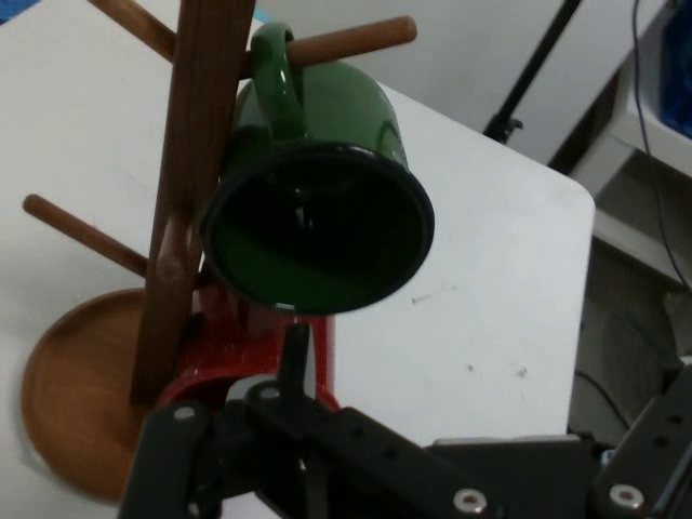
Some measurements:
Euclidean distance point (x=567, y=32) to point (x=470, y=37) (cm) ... 15
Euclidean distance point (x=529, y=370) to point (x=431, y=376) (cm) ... 9
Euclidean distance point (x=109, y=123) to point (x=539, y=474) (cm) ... 51
